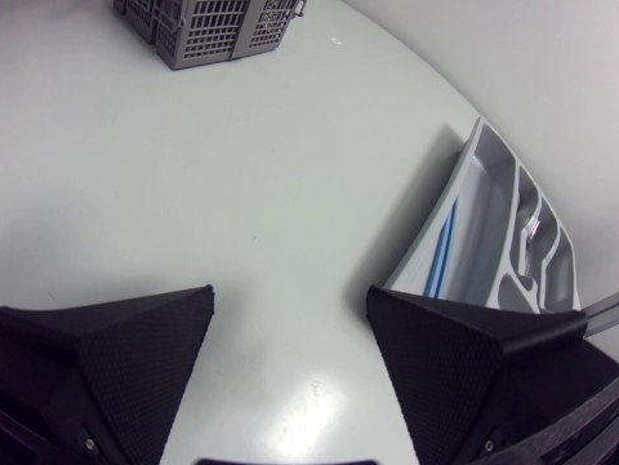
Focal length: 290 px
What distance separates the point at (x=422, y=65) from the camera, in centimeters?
approx. 52.0 cm
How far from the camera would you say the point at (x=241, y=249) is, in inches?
approx. 7.2 in
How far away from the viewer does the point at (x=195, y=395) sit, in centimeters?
approx. 13.4 cm
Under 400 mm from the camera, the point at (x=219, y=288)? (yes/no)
yes
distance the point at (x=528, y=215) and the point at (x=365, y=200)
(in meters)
approx. 0.283 m
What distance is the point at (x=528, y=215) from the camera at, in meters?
approx. 0.338 m
